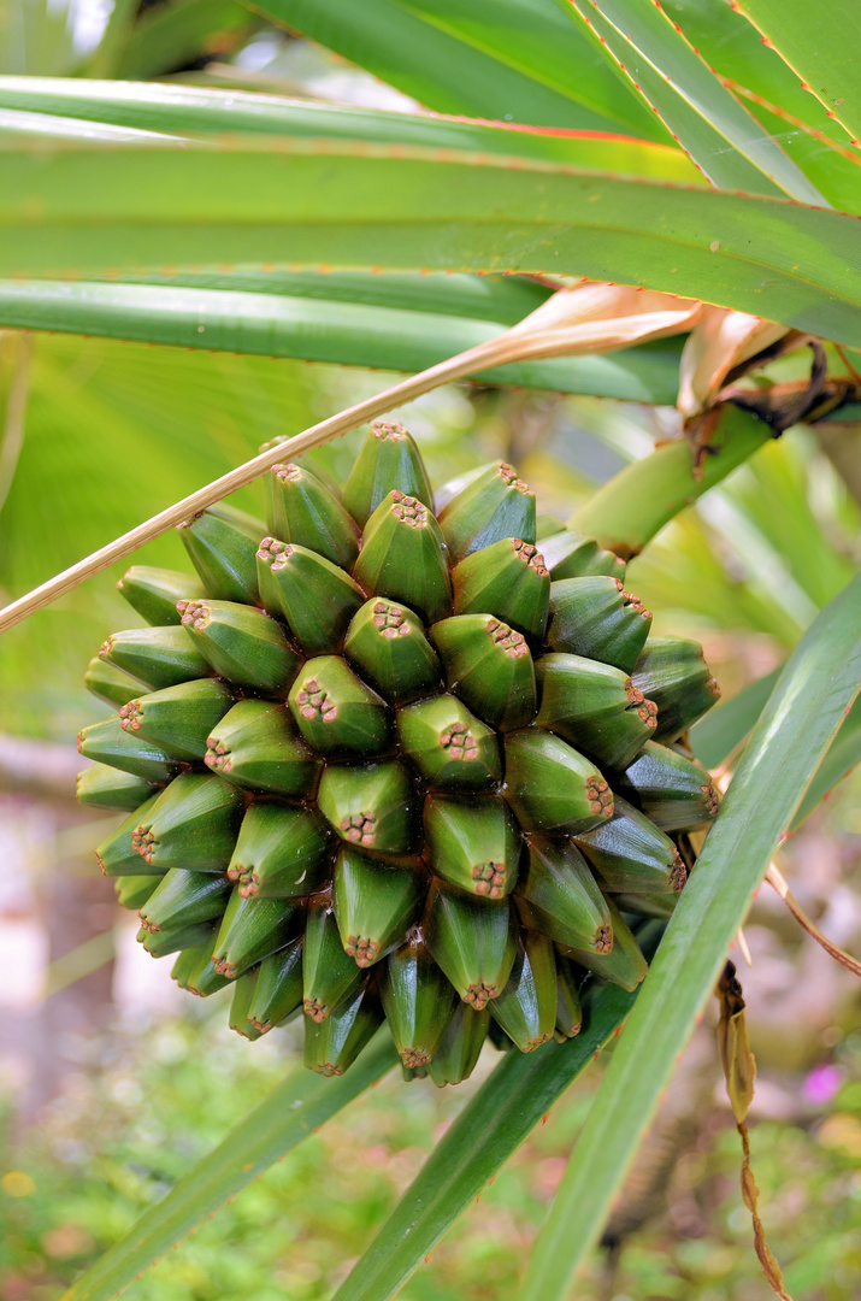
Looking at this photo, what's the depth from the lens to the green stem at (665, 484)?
30.4 centimetres
